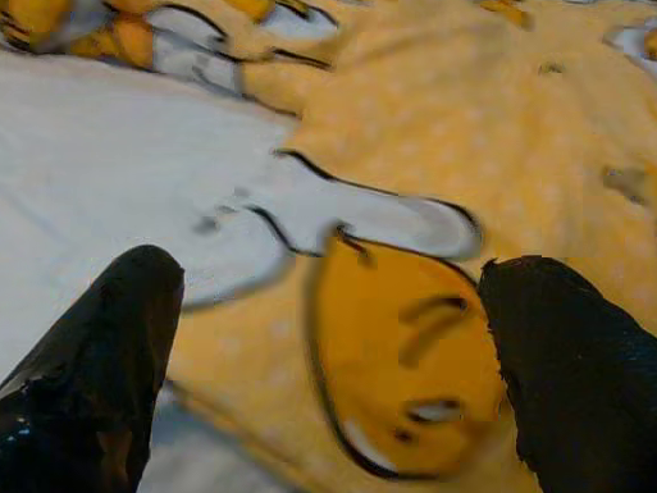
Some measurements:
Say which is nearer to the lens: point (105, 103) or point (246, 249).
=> Point (246, 249)
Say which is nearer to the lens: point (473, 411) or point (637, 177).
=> Point (473, 411)
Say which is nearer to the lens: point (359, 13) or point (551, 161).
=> Point (551, 161)
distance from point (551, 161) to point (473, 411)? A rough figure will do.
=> 17 cm
